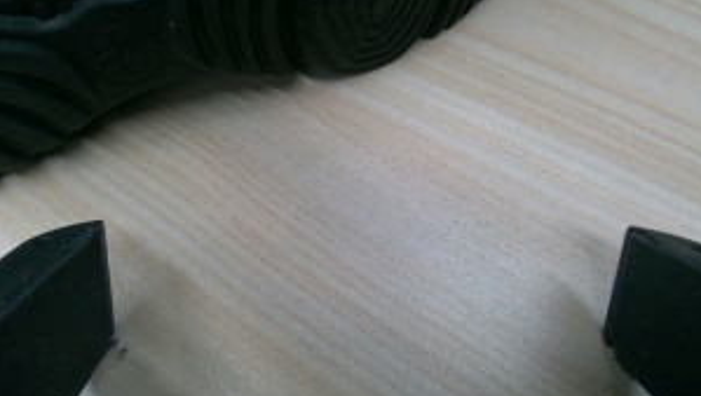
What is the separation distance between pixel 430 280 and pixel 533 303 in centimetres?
2.0

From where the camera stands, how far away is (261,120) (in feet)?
0.385

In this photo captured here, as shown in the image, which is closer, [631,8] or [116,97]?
[116,97]

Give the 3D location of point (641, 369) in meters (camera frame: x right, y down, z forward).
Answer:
(0.045, 0.026, 0.082)

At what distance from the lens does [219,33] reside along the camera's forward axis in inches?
3.69

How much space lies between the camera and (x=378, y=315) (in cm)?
9.9

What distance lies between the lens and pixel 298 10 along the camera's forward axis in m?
0.098

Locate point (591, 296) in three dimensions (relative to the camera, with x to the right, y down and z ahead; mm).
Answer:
(47, 20, 105)

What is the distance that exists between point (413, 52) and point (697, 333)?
85 millimetres

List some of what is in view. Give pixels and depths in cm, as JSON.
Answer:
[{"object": "sole", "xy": [101, 15], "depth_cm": 8.3}]

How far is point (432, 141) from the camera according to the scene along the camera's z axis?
11.8 cm

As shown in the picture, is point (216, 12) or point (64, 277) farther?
point (216, 12)

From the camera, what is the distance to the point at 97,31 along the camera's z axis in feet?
0.278

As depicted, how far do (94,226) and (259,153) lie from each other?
1.83 inches

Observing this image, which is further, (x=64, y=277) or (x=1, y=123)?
(x=1, y=123)

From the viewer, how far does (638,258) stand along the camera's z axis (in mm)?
81

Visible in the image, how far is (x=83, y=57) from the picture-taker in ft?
0.286
